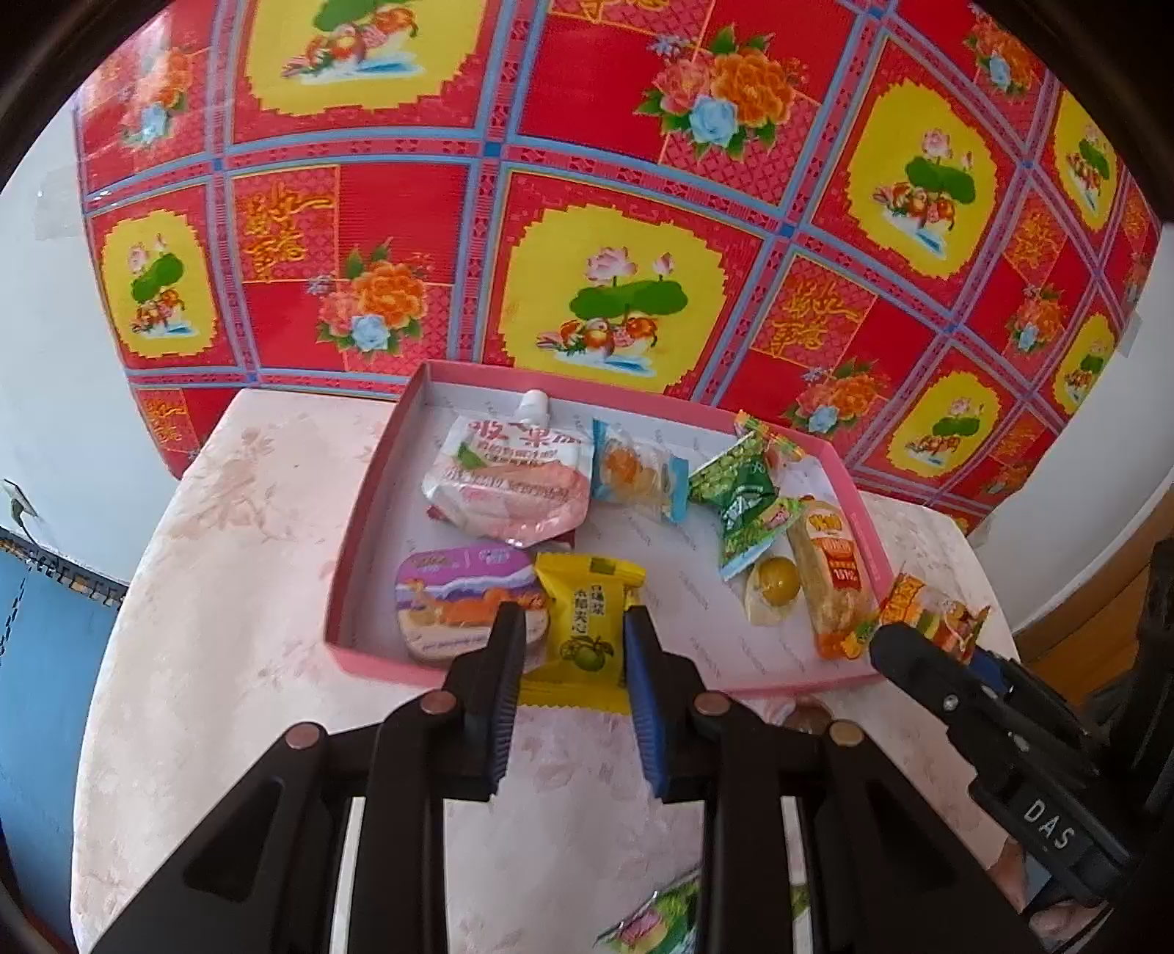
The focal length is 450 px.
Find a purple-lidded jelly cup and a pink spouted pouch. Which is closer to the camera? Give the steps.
Purple-lidded jelly cup: at (464, 598), depth ≈ 16.6 cm
Pink spouted pouch: at (506, 480), depth ≈ 18.7 cm
Depths: 16.6 < 18.7
Closer: purple-lidded jelly cup
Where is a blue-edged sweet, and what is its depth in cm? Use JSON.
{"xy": [636, 474], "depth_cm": 22.0}
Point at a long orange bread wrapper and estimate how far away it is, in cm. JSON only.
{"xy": [830, 580], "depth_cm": 21.1}
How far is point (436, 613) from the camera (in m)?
0.16
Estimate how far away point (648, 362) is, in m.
0.24
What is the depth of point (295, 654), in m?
0.15
